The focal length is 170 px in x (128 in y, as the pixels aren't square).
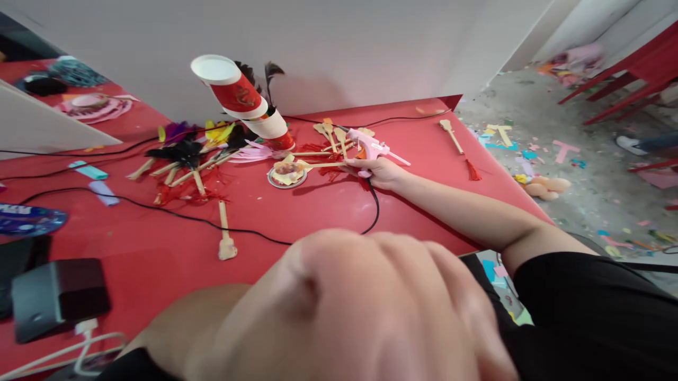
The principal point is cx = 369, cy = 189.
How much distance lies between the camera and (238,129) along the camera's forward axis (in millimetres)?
428

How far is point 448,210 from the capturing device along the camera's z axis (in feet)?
1.036

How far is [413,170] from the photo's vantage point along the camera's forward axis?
43.5cm

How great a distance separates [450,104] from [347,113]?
2.342ft

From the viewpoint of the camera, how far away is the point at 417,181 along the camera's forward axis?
1.081ft

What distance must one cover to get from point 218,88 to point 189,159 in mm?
295

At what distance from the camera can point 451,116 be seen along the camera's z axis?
1.698ft

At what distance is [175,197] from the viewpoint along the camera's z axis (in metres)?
0.386

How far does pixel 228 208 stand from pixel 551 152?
7.054 feet

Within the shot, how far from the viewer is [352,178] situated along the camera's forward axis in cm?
41.1

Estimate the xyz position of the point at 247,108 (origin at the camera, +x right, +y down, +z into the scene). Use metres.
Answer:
(-0.204, -0.181, 0.289)

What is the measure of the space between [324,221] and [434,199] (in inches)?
9.00

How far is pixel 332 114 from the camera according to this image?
527mm

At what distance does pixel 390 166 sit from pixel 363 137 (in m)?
0.100

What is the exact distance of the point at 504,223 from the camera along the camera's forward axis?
28.2 centimetres

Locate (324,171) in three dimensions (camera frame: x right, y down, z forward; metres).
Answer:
(-0.106, -0.058, 0.415)

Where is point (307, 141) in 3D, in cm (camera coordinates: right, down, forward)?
(-16.8, -17.2, 46.9)
